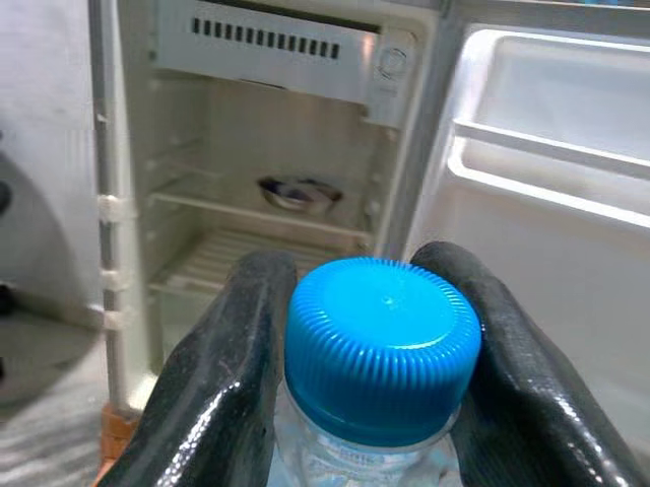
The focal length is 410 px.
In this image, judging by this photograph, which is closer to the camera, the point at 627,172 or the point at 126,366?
the point at 627,172

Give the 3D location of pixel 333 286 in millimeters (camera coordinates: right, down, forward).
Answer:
(2, 8, 72)

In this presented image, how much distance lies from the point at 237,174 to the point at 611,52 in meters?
0.60

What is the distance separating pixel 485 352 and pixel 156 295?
32.07 inches

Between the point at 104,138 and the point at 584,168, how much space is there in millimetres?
623

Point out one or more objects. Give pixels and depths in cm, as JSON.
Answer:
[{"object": "blue ribbed cap", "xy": [384, 350], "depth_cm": 6.0}, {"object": "bowl", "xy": [299, 192], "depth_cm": 77.5}]

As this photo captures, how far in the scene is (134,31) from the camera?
1.886ft

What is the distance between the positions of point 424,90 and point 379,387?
0.53m

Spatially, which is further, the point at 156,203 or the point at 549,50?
the point at 156,203

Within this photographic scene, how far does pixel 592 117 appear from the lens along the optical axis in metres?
0.41

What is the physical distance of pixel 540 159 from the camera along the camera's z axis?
425 millimetres

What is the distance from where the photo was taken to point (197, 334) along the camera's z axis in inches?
2.52

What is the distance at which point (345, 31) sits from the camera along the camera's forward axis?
0.59 m

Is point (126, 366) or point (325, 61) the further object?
point (126, 366)

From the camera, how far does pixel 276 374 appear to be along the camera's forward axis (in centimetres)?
6.8

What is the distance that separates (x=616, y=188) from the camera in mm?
412

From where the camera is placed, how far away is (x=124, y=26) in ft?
1.82

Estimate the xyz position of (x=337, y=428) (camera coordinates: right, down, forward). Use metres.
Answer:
(0.002, 0.029, 0.064)
